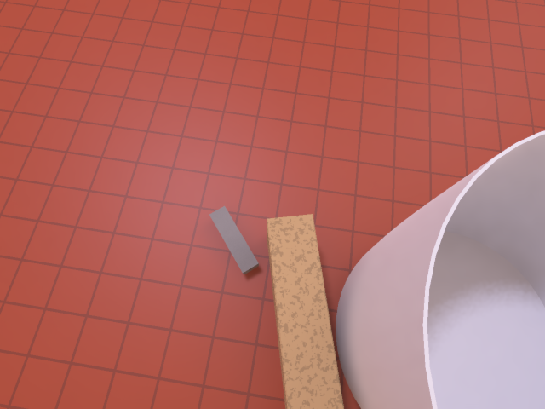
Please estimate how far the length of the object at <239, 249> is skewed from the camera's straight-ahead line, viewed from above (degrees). 34
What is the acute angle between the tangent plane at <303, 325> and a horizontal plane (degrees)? 0
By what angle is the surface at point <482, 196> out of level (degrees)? 89
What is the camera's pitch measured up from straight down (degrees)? 19
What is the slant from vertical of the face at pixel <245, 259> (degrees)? 90
